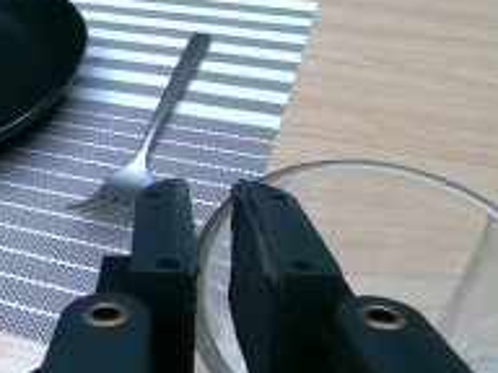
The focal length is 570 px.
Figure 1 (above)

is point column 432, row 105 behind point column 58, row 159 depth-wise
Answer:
Yes.
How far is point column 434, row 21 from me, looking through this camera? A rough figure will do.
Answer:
It's roughly 39 cm from the lens.
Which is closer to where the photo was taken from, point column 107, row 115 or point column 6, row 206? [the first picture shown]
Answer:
Should be point column 6, row 206.
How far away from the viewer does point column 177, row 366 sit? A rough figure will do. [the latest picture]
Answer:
The depth is 8 cm.
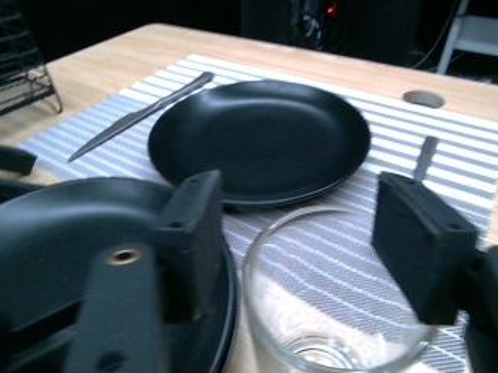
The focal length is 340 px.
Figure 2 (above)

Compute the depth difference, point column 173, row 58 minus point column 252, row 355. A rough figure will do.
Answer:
35 cm, approximately.
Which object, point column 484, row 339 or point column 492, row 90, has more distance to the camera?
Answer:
Probably point column 492, row 90.
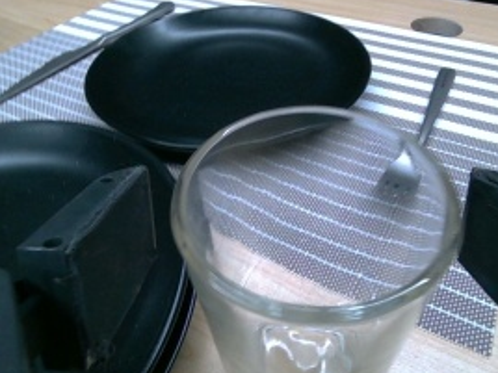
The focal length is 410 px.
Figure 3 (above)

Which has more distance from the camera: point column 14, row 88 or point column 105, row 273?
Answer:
Point column 14, row 88 sits farther back.
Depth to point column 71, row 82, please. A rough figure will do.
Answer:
About 35 cm from the camera.
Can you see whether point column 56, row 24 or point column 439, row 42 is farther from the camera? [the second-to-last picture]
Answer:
It's point column 439, row 42.
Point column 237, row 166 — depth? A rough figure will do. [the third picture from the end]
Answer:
That's 28 cm.
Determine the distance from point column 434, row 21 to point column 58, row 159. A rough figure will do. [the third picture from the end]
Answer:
Somewhere around 26 cm.
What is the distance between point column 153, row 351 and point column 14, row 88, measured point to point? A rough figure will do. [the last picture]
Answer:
approx 30 cm
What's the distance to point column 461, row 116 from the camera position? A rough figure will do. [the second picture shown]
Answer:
That's 37 cm.
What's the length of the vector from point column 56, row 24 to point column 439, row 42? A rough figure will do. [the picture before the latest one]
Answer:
Best guess: 168 cm.
